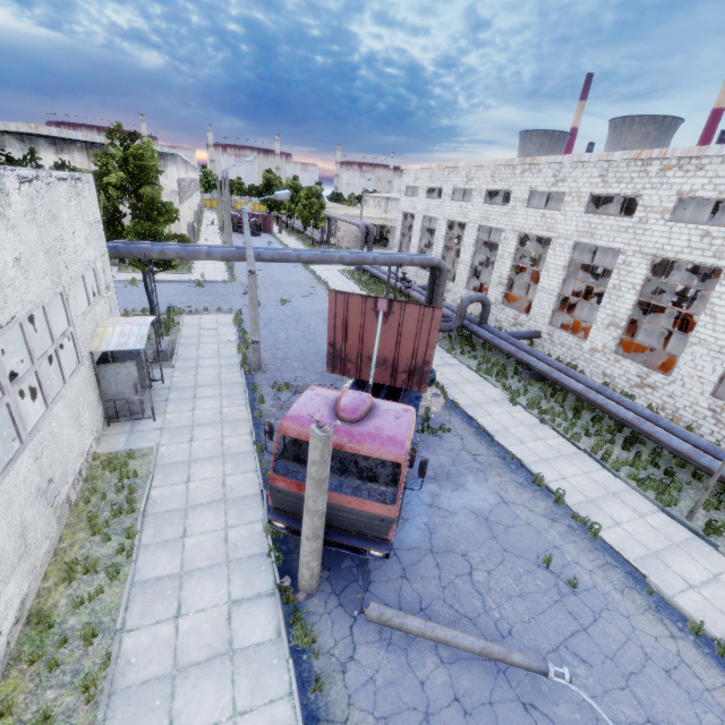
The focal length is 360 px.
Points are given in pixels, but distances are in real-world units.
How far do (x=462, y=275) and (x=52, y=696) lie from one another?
31.1 metres

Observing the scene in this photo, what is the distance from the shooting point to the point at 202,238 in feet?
177

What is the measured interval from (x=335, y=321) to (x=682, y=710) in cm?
1088

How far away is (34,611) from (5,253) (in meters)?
7.35

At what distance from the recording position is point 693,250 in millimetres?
15766

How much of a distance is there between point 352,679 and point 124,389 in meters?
11.4

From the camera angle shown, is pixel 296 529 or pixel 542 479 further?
pixel 542 479

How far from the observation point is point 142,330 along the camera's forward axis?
1279 centimetres

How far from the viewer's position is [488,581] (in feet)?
29.1

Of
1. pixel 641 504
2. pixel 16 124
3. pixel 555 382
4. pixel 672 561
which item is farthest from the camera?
pixel 16 124

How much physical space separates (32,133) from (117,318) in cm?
2699

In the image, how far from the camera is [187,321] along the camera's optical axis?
22.8 m

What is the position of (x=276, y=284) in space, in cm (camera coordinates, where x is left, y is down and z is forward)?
(782, -710, 3316)

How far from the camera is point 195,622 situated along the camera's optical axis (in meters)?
7.45

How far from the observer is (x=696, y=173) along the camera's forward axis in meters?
15.5

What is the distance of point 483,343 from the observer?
23.2m

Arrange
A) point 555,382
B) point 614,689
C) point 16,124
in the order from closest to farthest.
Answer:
point 614,689 → point 555,382 → point 16,124

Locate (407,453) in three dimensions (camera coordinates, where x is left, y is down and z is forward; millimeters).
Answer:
(-921, 1877, 7461)

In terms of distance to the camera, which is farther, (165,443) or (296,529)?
(165,443)

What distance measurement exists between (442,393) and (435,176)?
25.0 meters

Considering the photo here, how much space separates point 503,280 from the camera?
86.7 feet

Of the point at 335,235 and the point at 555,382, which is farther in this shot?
the point at 335,235

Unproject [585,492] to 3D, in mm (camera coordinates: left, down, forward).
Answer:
(-7412, 4319, 12070)
